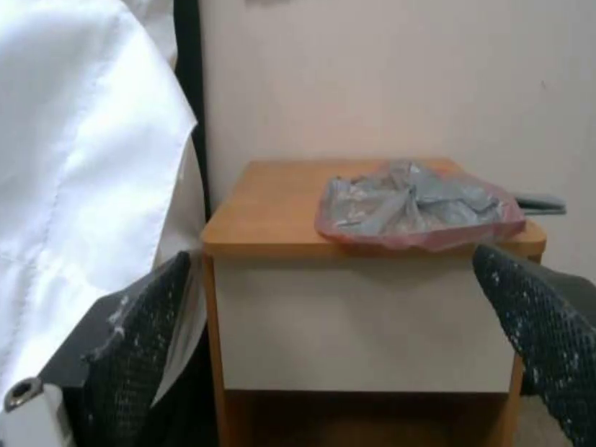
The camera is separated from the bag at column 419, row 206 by 17.7 in.
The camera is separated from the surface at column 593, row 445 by 3.0 in.
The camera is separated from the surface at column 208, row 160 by 28.9 in.
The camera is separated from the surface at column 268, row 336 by 17.7 in.
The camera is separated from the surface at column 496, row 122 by 27.0 in.
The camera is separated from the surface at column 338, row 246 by 15.7 in.
